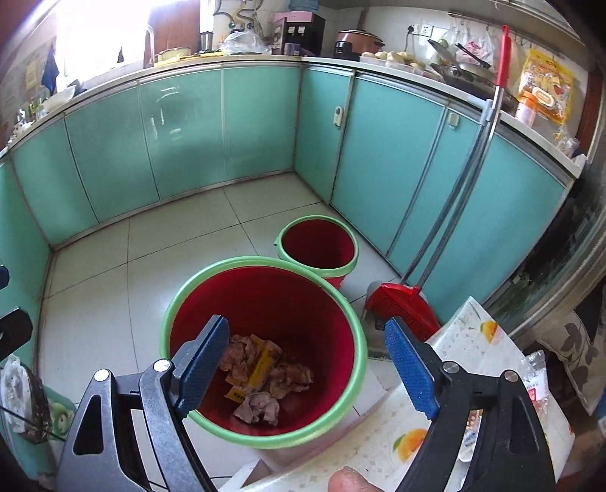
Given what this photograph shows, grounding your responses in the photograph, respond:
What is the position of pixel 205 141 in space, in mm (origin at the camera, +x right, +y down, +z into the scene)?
(-500, -584, 1022)

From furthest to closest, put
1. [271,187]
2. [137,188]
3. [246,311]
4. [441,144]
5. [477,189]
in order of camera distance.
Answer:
[271,187] → [137,188] → [441,144] → [477,189] → [246,311]

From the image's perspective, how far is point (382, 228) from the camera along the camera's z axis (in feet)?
3.024

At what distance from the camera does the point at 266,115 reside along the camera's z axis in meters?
1.086

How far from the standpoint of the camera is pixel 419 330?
0.683m

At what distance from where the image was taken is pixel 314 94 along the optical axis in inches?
37.95

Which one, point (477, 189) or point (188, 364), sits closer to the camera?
point (188, 364)

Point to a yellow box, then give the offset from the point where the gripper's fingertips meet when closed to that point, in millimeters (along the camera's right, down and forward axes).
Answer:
[261, 367], offset (-81, 181, 280)

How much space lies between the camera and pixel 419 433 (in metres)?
0.196

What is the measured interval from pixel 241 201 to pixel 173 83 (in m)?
0.738

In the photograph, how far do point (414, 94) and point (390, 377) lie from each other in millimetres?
934

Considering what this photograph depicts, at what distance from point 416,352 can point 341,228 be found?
2.250 ft

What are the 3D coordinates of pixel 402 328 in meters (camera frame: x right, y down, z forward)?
(0.046, 0.034, 0.097)

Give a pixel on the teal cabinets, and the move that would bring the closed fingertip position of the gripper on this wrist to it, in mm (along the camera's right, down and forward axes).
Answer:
[398, 159], offset (335, -375, 599)

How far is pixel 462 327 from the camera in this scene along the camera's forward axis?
11.87 inches

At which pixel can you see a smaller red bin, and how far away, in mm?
(318, 246), 827 mm

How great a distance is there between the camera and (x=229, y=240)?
1009mm

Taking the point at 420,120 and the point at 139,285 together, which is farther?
the point at 139,285

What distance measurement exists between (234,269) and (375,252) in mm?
829

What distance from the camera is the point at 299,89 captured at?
41.27 inches

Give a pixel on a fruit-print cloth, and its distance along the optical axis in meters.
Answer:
[474,341], 0.284 meters
